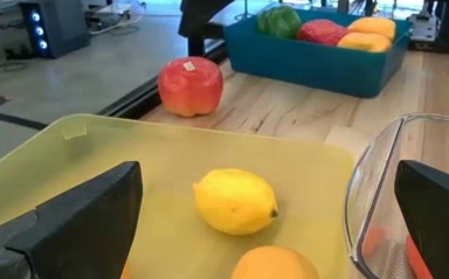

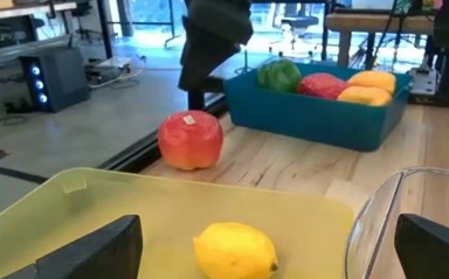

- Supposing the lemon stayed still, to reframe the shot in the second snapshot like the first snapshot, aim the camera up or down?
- Down.
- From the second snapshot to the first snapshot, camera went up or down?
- Down.
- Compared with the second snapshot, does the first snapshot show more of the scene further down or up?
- Down.
